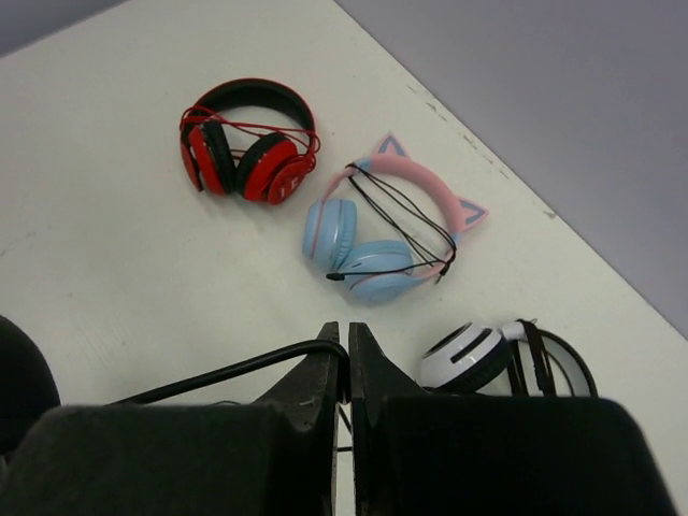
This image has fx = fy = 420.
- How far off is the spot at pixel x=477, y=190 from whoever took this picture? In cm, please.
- 58.3 centimetres
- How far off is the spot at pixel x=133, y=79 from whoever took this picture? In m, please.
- 0.583 metres
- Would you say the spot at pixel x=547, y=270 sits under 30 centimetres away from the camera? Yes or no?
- no
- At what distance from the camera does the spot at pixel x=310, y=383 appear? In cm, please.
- 9.0 centimetres
